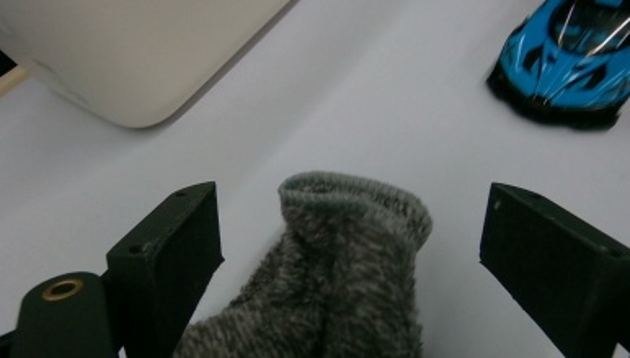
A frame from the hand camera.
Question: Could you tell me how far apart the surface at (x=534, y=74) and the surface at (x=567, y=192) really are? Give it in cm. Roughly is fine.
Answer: Approx. 7 centimeters

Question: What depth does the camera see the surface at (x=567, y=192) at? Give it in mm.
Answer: Approx. 167 millimeters

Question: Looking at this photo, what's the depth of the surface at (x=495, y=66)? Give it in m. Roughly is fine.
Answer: Approx. 0.21 meters

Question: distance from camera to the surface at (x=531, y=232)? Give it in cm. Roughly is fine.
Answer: Approx. 8 centimeters

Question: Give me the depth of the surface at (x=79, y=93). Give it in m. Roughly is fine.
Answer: Approx. 0.22 meters

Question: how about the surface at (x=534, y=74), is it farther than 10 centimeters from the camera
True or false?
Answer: True

